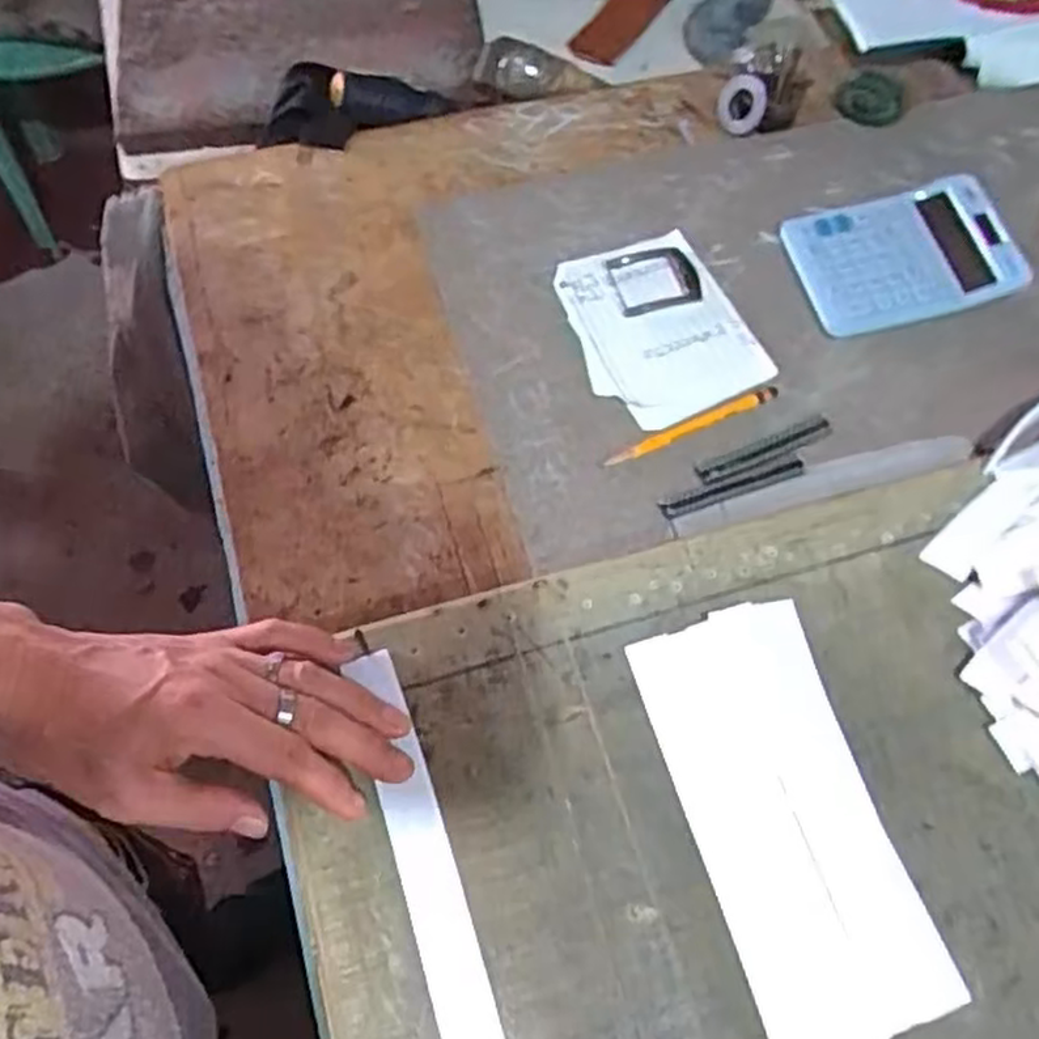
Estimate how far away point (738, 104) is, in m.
0.64
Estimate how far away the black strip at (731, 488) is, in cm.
52.7
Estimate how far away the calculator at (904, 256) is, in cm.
59.4
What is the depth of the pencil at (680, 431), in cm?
54.3
